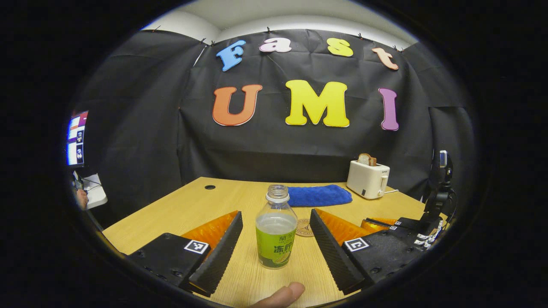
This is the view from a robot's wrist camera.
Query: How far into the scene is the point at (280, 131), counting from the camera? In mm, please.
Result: 652
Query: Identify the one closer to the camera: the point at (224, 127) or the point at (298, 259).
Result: point at (298, 259)
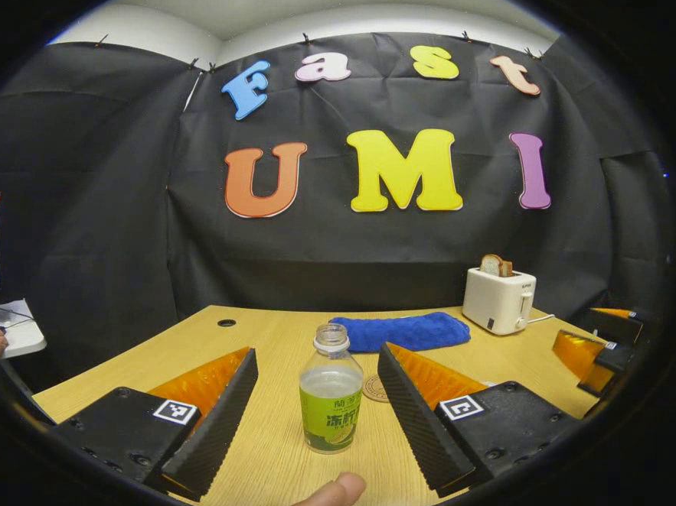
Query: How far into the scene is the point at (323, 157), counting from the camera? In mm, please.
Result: 681
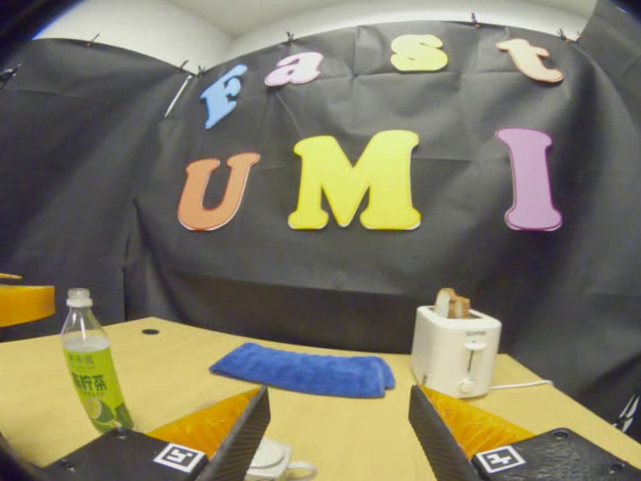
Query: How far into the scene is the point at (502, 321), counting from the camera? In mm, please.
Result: 540
